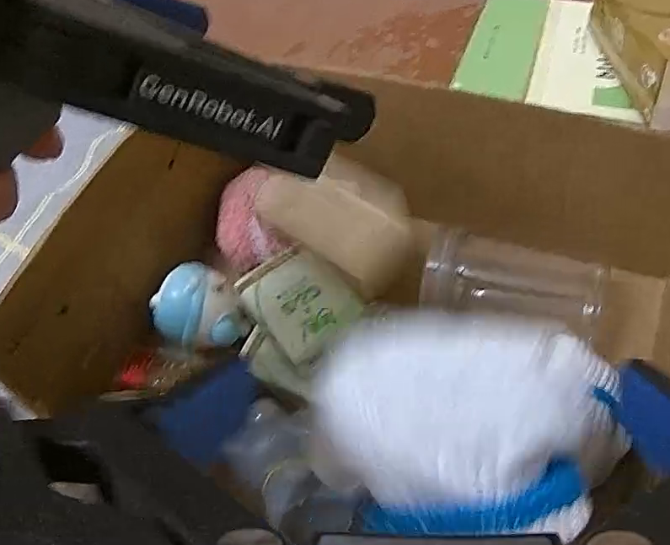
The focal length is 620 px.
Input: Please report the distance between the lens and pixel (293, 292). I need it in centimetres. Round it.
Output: 32
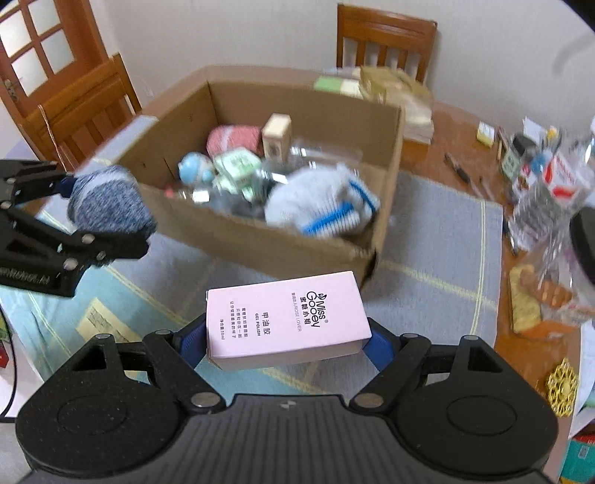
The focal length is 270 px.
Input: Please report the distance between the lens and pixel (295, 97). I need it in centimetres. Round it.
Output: 32
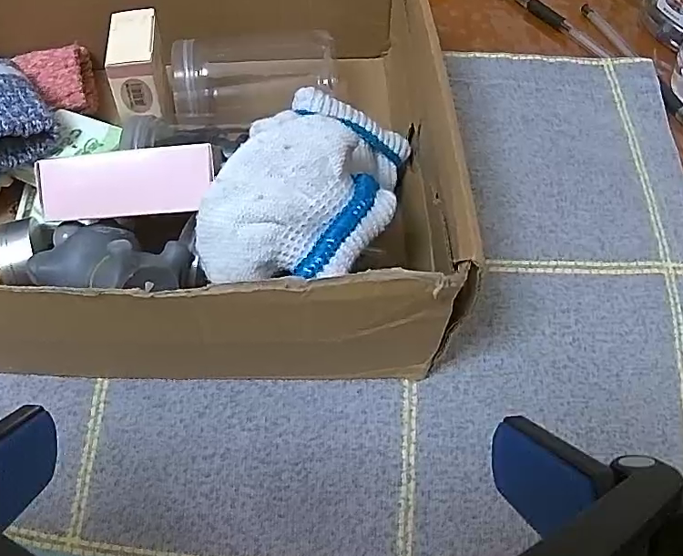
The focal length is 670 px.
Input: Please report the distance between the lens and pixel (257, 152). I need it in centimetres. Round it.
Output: 25
